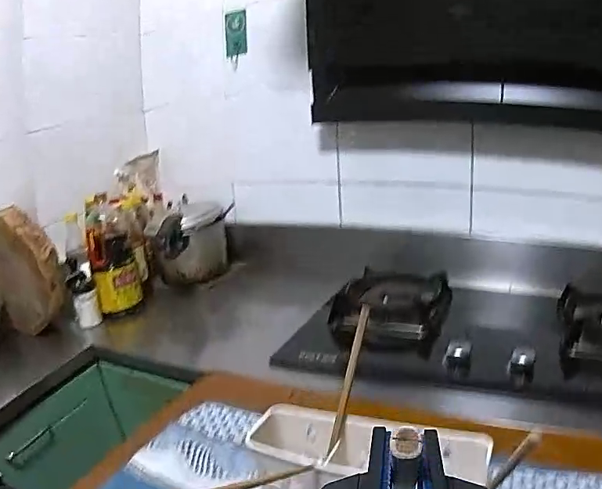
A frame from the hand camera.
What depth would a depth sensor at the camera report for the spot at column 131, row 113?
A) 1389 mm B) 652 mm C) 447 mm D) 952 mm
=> A
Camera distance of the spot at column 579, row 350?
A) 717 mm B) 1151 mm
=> A
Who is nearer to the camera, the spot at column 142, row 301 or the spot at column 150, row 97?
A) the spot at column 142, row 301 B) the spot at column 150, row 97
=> A
